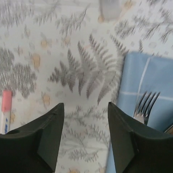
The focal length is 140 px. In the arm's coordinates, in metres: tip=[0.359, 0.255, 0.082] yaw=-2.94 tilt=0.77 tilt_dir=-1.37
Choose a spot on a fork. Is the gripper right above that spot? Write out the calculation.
Fork: pixel (145, 104)
Going straight down, the gripper lands at: (86, 96)
Offset right in the picture: about 0.087 m
Offset up in the picture: about -0.012 m
Picture right, in the arm's axes = (cos(yaw), sin(yaw)) = (cos(-2.94), sin(-2.94)) = (-0.980, -0.200)
Picture up, in the arm's axes = (-sin(yaw), cos(yaw)) = (0.200, -0.980)
Move = offset right * picture right + offset up * picture up = 0.087 * (-0.980, -0.200) + (-0.012) * (0.200, -0.980) = (-0.088, -0.006) m
Goal = tip + move = (0.359, 0.255) + (-0.088, -0.006) = (0.271, 0.249) m
Distance to move = sqrt((-0.088)^2 + (-0.006)^2) = 0.088 m
Lined up (within 0.02 m)? 0.088 >= 0.02, so no
